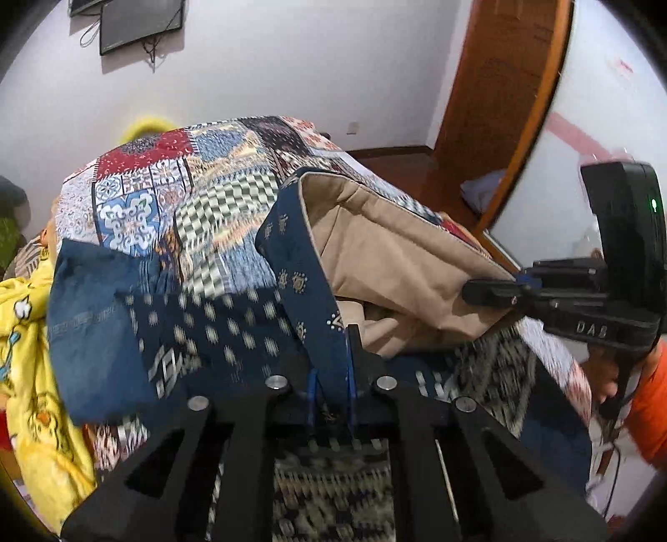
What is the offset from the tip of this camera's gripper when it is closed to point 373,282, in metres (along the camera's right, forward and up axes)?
(0.028, 0.053, 0.024)

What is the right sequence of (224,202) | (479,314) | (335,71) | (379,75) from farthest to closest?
(379,75) → (335,71) → (224,202) → (479,314)

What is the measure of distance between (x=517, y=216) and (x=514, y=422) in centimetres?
117.5

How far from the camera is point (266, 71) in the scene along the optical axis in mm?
988

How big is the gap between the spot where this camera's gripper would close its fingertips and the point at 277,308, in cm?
12.2

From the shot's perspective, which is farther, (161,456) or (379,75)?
(379,75)

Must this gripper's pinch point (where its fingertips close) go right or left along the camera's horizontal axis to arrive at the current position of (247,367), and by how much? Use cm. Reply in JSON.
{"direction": "left", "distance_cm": 7.9}

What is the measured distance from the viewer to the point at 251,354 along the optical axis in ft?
0.715

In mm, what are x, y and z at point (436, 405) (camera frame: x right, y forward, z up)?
(32, 68, -43)

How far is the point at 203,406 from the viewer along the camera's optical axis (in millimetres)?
61

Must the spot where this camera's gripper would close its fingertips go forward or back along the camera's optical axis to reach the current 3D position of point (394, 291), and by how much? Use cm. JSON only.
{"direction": "forward", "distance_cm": 5.2}

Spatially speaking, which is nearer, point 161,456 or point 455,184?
point 161,456

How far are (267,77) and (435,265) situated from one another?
136.9 centimetres

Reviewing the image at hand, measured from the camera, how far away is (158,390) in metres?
0.177

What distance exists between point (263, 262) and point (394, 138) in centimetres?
191.9

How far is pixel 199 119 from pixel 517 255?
5.767ft

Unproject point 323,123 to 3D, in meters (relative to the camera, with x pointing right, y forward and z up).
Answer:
(-0.071, 1.425, 0.909)

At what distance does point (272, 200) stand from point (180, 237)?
17.0cm

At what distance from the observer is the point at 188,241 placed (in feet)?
1.133

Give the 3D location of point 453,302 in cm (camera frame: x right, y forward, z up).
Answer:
(8.8, 17.4, -2.5)

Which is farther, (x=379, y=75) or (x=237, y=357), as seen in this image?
(x=379, y=75)

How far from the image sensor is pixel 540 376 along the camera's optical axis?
0.726 ft

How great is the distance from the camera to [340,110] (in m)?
1.405

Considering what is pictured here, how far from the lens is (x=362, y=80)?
1291 millimetres

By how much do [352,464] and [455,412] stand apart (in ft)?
0.553

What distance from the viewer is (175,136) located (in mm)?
461

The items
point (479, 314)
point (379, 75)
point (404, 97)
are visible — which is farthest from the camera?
point (404, 97)
